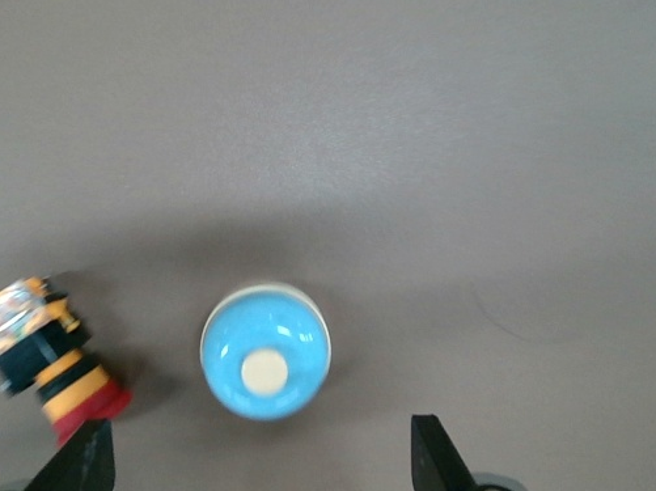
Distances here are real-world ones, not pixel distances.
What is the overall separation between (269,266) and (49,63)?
0.470ft

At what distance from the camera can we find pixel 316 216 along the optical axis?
252mm

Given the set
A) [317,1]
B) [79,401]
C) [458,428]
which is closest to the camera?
[79,401]

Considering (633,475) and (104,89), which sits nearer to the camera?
(104,89)

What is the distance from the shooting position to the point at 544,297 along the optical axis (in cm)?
26.8

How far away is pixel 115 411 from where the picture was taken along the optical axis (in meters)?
0.23

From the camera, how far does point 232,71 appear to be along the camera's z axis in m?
0.24

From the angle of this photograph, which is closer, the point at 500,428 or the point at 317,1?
the point at 317,1

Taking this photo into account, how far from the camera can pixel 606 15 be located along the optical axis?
25.6 centimetres

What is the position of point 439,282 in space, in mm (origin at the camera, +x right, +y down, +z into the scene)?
(56, 19, 261)

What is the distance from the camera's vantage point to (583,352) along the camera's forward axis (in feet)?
0.90

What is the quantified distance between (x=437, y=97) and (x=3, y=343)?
23.2 cm

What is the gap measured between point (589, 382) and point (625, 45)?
6.81 inches

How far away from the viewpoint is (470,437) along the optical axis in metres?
0.27

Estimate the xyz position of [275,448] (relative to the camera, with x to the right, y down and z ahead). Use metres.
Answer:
(-0.027, 0.105, 0.262)

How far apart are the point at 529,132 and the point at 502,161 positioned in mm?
20

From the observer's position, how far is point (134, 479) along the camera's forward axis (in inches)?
10.06

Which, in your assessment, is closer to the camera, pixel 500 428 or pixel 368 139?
pixel 368 139

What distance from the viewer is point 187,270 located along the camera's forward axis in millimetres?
248

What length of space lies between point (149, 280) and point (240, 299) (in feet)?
0.17

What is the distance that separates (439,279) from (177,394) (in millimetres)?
145

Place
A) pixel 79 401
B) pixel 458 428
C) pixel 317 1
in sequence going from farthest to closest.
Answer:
pixel 458 428 → pixel 317 1 → pixel 79 401

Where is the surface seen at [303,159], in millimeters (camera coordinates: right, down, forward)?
(-13, -42, 248)
